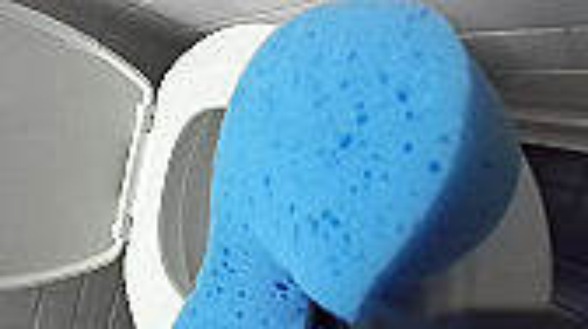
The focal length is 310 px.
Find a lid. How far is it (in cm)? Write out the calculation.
Location: (75, 96)
Endpoints: (75, 33), (75, 274)
Size in pixels = 274 − 33 = 241 px
Actual size ≈ 34.0 cm
Depth = focal length × actual size / size in pixels = 310 × 34.0 / 241 = 43.7 cm
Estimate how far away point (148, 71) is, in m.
0.688
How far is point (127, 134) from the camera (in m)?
0.463
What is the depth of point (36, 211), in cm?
42.3
